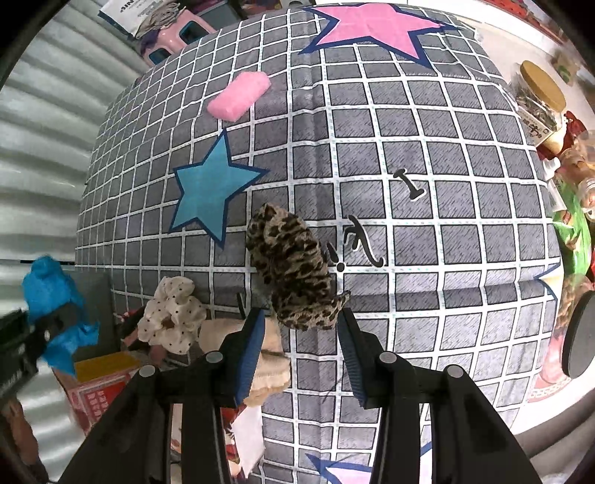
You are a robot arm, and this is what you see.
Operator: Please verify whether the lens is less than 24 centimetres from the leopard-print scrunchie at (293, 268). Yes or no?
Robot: yes
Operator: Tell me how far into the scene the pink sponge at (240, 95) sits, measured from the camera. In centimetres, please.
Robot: 19.4 centimetres
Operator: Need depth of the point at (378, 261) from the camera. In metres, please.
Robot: 0.175 metres
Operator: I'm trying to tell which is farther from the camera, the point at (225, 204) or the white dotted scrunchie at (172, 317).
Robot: the point at (225, 204)
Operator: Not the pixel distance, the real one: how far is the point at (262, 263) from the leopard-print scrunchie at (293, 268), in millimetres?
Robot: 27 millimetres
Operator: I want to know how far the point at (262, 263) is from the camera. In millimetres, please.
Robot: 167 millimetres
